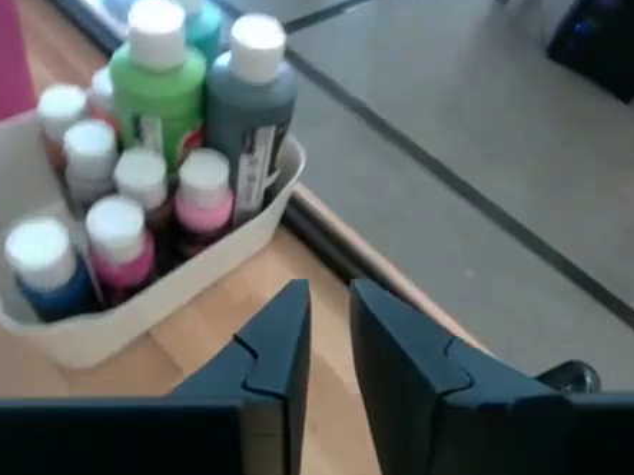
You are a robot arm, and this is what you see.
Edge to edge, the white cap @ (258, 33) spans 26 mm.
